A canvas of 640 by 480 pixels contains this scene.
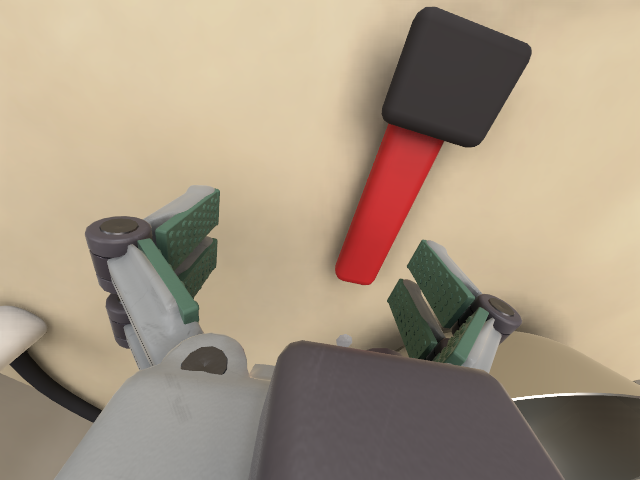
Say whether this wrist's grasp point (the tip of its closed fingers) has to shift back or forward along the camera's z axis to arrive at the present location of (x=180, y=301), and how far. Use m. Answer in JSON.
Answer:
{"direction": "back", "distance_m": 0.080}

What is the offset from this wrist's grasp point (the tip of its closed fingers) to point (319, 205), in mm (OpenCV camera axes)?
(2, -42, 91)

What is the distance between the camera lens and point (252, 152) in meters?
0.201

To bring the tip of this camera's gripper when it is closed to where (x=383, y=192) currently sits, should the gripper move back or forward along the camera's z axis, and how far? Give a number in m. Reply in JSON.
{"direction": "forward", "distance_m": 0.055}

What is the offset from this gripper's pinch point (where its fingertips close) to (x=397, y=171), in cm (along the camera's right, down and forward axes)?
(6.4, -6.2, 4.7)

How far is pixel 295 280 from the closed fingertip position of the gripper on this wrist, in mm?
148

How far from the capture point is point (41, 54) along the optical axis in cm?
16.6

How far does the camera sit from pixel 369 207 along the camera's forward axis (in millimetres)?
199

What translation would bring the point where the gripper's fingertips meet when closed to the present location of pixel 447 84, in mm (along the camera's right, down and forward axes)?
(80, -102, 2)

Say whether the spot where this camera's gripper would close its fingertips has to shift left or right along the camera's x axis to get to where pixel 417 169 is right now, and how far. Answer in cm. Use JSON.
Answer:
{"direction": "right", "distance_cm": 8.0}

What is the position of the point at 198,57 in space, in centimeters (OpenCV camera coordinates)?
(-8.9, -13.4, 16.7)

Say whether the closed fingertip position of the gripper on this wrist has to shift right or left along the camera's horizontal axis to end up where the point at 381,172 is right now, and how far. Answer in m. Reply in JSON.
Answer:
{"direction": "right", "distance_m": 0.052}

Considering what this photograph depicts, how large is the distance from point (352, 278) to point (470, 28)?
19.9cm

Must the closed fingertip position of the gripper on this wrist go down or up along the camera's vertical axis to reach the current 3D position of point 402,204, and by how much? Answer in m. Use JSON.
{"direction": "up", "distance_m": 0.038}

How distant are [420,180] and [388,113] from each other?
0.209 feet

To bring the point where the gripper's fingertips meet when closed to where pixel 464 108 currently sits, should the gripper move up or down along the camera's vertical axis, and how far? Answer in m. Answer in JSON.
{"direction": "up", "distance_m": 0.091}

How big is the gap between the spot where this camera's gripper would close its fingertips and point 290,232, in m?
0.111

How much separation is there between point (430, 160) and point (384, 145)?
38 mm

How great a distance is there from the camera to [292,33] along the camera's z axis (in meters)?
0.161

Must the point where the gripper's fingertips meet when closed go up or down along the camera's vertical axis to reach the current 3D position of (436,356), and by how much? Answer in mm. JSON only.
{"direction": "down", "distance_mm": 44}
